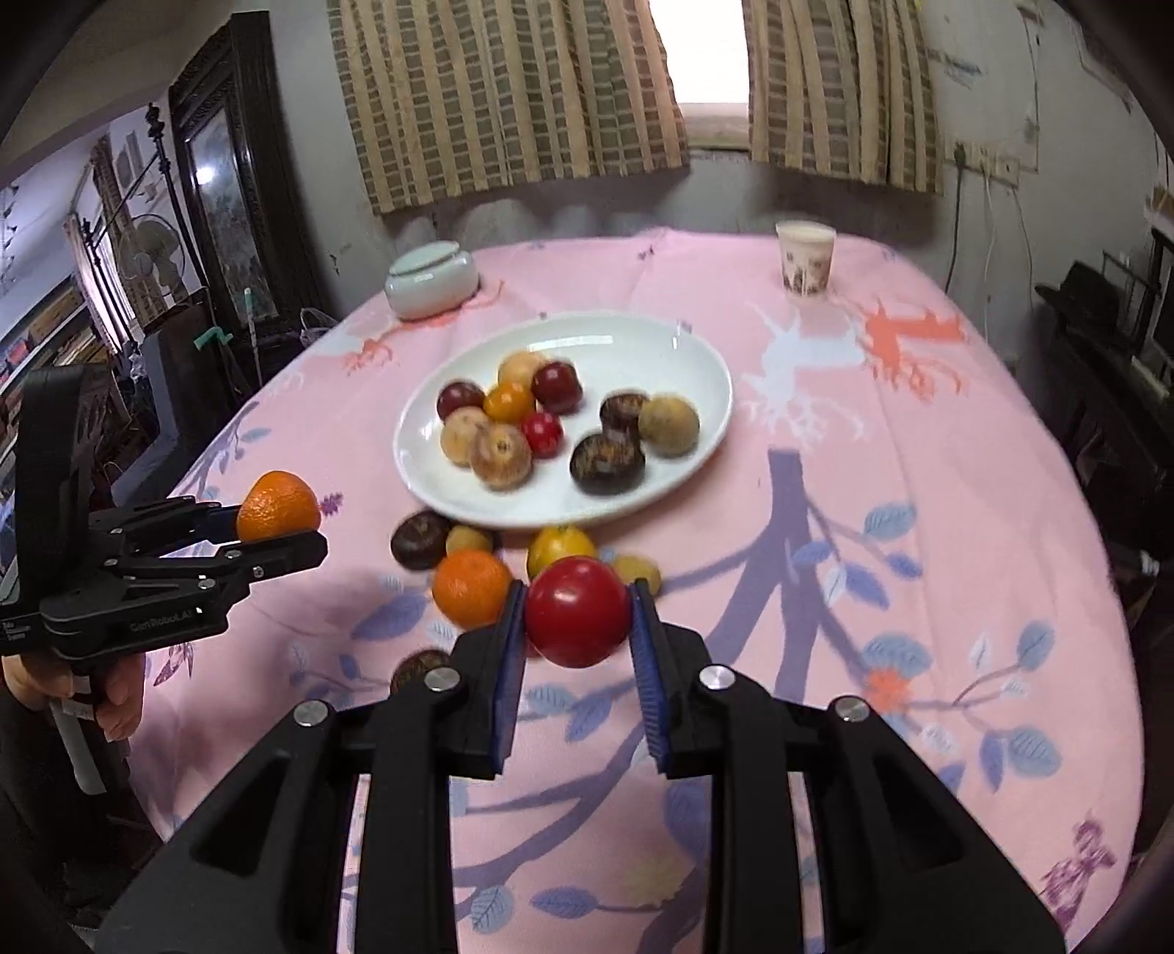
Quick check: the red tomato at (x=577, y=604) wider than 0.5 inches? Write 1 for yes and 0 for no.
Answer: 1
